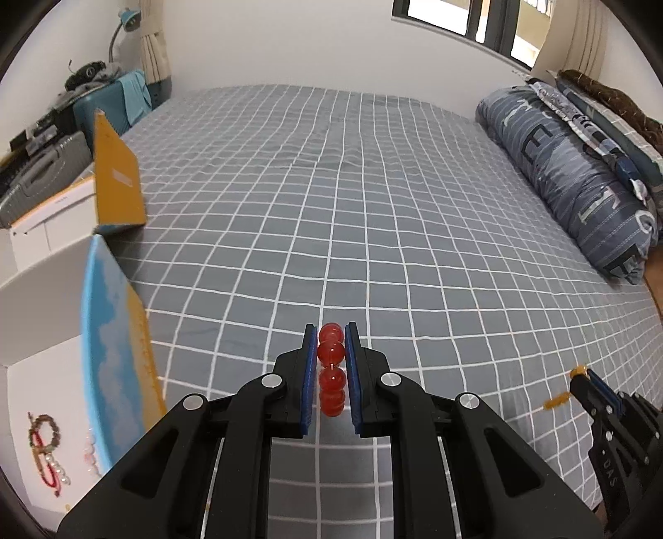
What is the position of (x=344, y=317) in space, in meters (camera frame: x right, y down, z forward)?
(0.016, 0.048, 0.268)

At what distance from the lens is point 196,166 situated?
0.48m

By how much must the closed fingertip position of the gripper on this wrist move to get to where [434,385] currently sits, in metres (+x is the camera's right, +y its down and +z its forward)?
(0.104, 0.077, 0.089)

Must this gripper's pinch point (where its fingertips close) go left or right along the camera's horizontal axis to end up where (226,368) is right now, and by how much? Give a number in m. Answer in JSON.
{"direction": "left", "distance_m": 0.097}

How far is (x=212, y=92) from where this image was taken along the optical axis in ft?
2.58

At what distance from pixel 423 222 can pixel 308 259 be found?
0.715 feet

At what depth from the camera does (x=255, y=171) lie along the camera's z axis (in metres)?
0.47

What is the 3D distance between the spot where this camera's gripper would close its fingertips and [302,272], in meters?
0.18

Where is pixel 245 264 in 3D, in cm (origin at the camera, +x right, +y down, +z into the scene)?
(-10.3, -1.0, 30.2)

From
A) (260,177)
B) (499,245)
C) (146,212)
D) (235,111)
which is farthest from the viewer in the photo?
(235,111)

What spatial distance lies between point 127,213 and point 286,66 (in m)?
0.94

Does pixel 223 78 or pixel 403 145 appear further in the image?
pixel 223 78

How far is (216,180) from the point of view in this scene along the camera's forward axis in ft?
1.45

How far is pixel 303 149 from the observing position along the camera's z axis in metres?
0.56

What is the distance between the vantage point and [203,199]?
15.53 inches

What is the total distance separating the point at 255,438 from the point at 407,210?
43.8cm

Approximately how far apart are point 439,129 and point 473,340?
0.80 metres

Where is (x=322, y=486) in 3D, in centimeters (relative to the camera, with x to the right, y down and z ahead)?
(-0.6, 17.6, 15.6)

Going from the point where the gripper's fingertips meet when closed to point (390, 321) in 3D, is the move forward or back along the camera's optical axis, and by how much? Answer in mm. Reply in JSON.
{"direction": "forward", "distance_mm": 139}

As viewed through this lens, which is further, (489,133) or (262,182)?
(489,133)

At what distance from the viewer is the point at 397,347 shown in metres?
0.25

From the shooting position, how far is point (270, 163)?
0.50 meters

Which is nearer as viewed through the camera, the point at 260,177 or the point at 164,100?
the point at 260,177

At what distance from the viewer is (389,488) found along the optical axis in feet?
0.51

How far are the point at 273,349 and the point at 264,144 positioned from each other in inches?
20.74

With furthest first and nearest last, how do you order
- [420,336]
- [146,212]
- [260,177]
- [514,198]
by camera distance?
[514,198], [260,177], [146,212], [420,336]

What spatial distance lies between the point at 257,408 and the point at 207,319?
0.21m
